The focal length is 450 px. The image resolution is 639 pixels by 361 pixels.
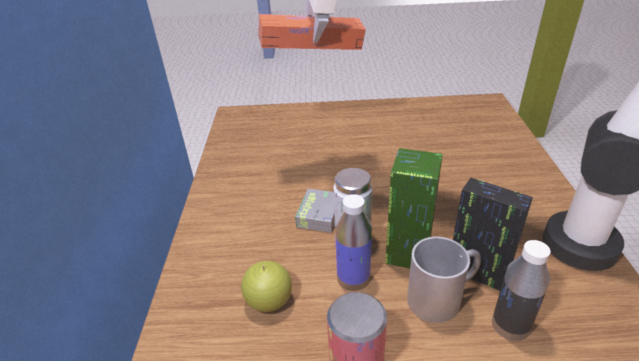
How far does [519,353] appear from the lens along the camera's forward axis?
623 mm

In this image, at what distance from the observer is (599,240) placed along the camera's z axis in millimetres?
720

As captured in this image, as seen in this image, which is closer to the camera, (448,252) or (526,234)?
(448,252)

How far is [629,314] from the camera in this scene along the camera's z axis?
0.66 meters

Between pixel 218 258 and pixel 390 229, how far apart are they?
0.998 feet

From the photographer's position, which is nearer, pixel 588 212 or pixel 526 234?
pixel 588 212

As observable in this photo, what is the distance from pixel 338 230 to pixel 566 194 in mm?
511

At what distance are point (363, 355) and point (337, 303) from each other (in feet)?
0.23

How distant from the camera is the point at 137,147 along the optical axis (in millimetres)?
999

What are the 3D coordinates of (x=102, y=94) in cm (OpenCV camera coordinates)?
(-40.4, -15.9, 85.0)

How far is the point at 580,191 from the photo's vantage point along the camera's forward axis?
0.70 metres

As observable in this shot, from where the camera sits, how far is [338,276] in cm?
72.4

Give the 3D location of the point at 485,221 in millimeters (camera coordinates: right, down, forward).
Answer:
(240, 60, 655)

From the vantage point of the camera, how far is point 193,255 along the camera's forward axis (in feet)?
2.63

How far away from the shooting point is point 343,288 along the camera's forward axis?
72.8cm

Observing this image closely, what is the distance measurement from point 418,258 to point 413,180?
0.12m

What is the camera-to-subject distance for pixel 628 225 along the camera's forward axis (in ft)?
6.77

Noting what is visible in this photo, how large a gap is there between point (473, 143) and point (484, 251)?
0.43 metres

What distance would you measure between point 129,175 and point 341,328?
0.62 metres

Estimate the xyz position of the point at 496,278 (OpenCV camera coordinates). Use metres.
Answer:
(0.274, 0.152, 0.699)
